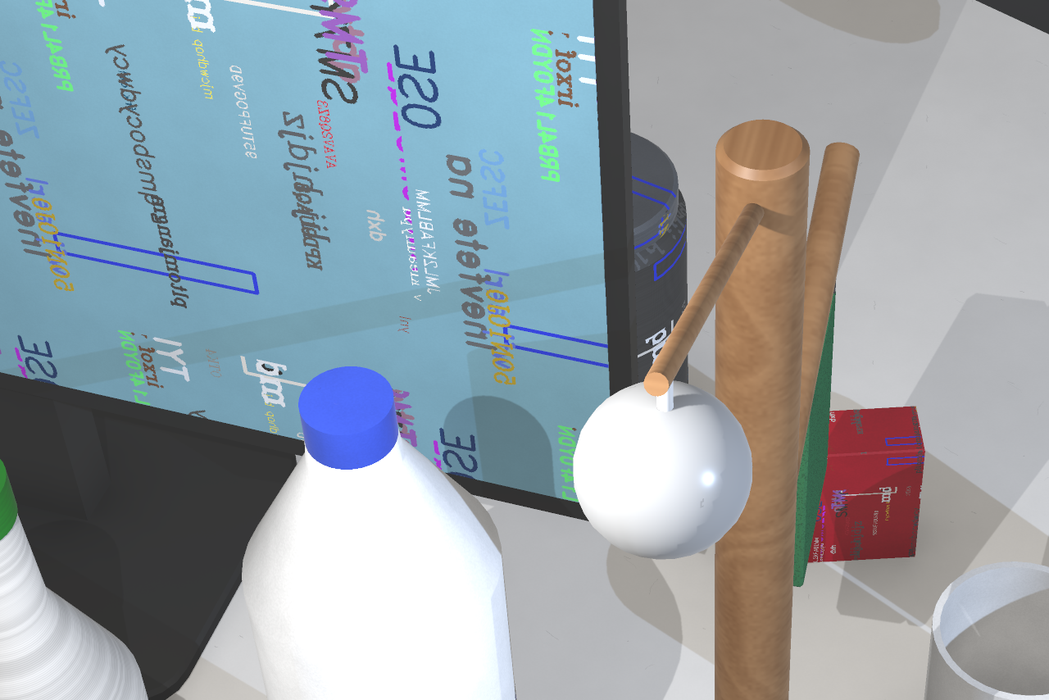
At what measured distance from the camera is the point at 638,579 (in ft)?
3.51

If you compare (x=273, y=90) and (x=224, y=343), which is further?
(x=224, y=343)

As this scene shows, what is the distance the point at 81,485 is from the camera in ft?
3.57

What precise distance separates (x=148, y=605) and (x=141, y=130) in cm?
26.9

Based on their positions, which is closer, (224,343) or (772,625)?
(772,625)

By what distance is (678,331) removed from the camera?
509 mm

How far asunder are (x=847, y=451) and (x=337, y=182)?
11.10 inches

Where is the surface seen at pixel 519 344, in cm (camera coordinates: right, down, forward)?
(-0.2, -0.2, 89.8)

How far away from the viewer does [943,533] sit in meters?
1.08

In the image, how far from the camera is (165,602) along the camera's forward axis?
41.88 inches

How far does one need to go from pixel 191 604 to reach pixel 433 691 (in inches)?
12.49

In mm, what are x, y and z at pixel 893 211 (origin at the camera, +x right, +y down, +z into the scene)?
(197, -74, 1240)

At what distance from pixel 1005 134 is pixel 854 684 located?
15.33 inches

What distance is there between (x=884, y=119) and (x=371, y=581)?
63.8cm

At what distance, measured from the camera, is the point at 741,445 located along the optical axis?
0.51 m

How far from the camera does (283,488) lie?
30.12 inches

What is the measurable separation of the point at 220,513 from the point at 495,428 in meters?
0.21

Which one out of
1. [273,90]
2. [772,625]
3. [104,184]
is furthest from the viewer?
[104,184]

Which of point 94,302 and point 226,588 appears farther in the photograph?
point 226,588

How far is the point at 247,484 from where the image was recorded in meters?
1.11

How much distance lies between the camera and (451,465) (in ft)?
3.16

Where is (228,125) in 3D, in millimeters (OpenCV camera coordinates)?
(-111, -84, 868)

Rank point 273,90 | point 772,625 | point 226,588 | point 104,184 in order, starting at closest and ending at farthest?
point 772,625 < point 273,90 < point 104,184 < point 226,588
